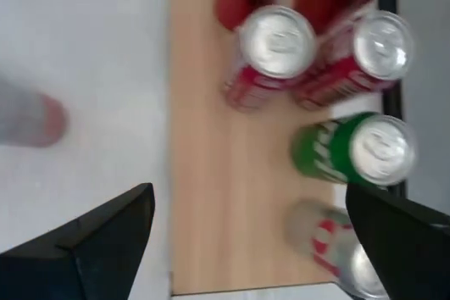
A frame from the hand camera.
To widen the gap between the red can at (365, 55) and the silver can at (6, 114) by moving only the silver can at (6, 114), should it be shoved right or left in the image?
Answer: Left
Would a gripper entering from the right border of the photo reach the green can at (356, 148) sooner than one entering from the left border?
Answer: Yes
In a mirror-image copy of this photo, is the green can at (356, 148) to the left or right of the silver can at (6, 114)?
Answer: Left
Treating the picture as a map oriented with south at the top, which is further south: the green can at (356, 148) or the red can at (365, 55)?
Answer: The red can
